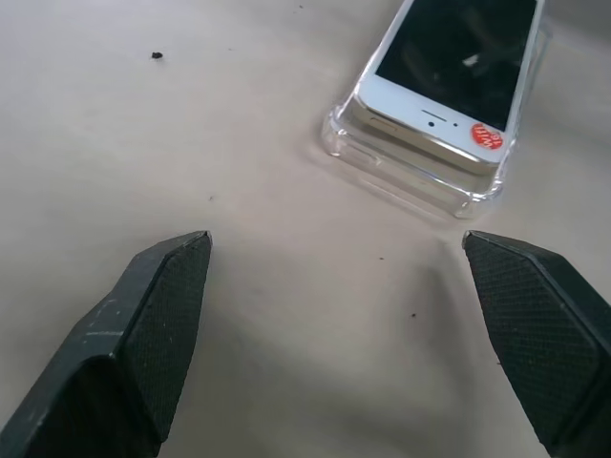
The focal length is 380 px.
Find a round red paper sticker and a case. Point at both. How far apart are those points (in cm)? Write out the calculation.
Round red paper sticker: at (489, 138), depth: about 11.8 cm
Case: at (427, 185), depth: about 11.9 cm
Difference in the image plane: about 2.4 cm
Depth difference = 11.9 - 11.8 = 0.1 cm
Total distance = sqrt(difference in the image plane^2 + depth difference^2) = sqrt(2.4^2 + 0.1^2) = 2.4 cm
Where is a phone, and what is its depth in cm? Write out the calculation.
Position in the image: (442, 85)
Edges: (371, 57), (525, 90)
Apparent size = sqrt((525 - 371)^2 + (90 - 57)^2) = 157 px
Actual size: about 5.6 cm
Depth = focal length * actual size / apparent size = 380 * 5.6 / 157 = 13.6 cm
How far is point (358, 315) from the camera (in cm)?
10.3
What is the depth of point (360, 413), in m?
0.09
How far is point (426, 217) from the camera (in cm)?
12.2
